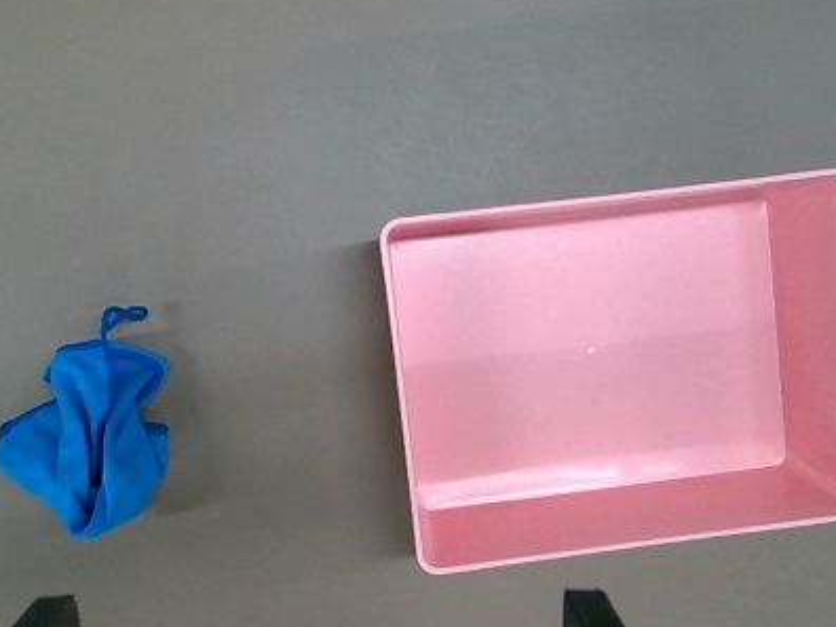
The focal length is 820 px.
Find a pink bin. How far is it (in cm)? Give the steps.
Pixel: (632, 368)
Opposite edges: (616, 196), (655, 542)
Span in the image = sqrt((655 - 616)^2 + (542 - 196)^2) = 348 px
Physical span: about 25.4 cm
Distance from the camera = focal length * physical span / span in the image = 820 * 25.4 / 348 = 59.9 cm
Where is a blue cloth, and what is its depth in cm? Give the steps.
Pixel: (83, 452)
Opposite edges: (40, 497), (165, 359)
Span in the image = sqrt((165 - 40)^2 + (497 - 359)^2) = 186 px
Physical span: about 13.1 cm
Distance from the camera = focal length * physical span / span in the image = 820 * 13.1 / 186 = 57.8 cm
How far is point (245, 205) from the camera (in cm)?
62.4
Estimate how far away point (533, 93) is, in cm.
62.3
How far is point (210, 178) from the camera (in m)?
0.621
